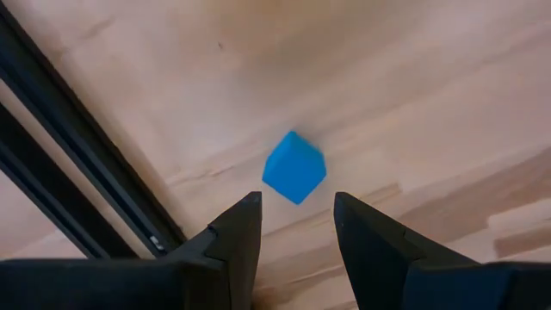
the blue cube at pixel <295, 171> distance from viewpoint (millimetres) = 168
